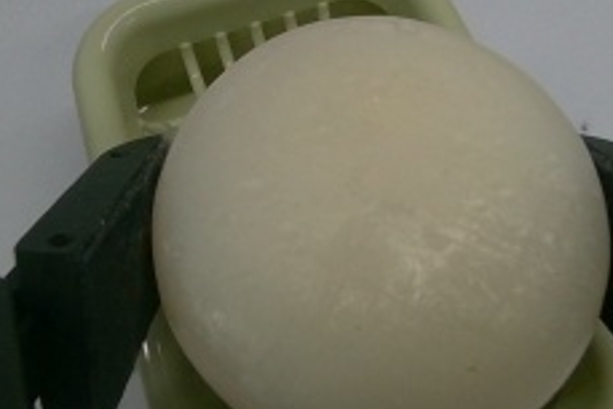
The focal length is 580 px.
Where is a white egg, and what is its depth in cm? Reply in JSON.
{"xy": [381, 225], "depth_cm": 7.2}
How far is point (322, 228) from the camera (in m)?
0.07
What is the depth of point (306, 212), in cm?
7.3
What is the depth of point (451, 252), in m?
0.07
